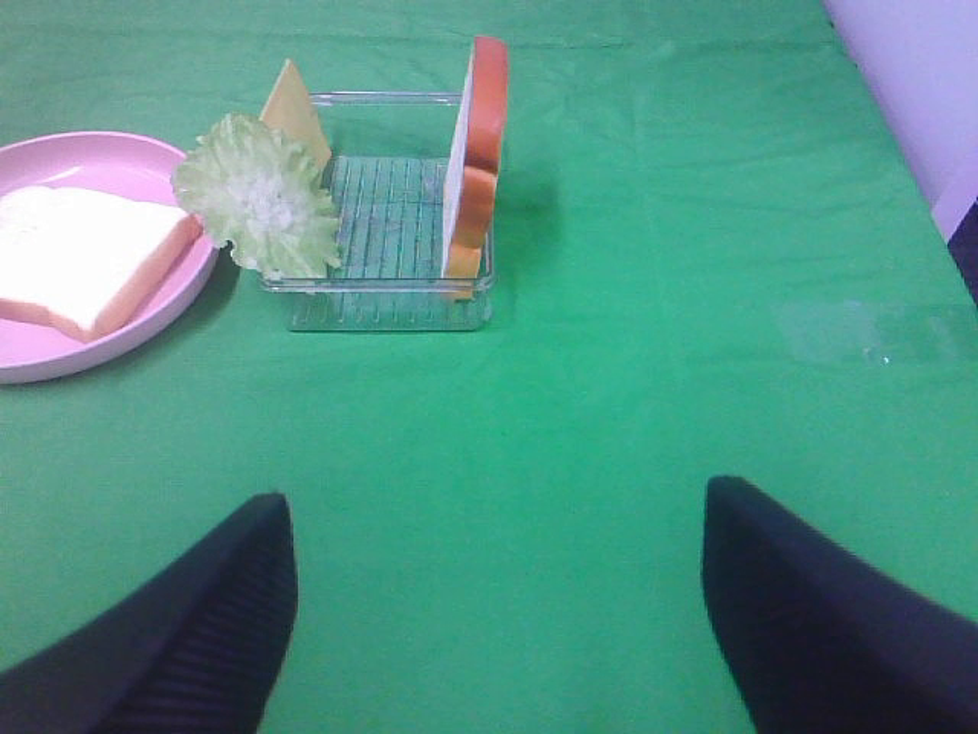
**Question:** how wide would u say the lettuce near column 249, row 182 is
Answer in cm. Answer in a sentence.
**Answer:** To fit around the lettuce near column 249, row 182, the fingers should spread 10.0 cm.

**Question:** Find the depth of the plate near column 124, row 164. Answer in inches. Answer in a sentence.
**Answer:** The plate near column 124, row 164 is at a depth of 21.1 in.

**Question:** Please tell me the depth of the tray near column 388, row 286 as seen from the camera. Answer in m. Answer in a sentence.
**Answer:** The z-distance from the camera to the tray near column 388, row 286 is 0.435 m.

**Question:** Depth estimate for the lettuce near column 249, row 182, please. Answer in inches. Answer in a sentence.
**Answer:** The range from the camera to the lettuce near column 249, row 182 is 17.5 in.

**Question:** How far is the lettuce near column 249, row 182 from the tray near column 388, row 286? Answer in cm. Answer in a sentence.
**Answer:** The 3D distance between the lettuce near column 249, row 182 and the tray near column 388, row 286 comes to 10.2 cm.

